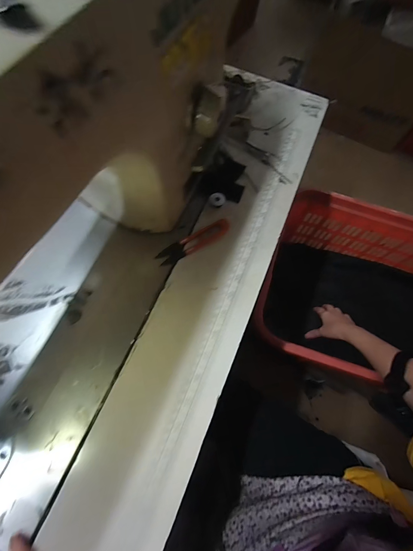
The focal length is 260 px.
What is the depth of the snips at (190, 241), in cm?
33.3
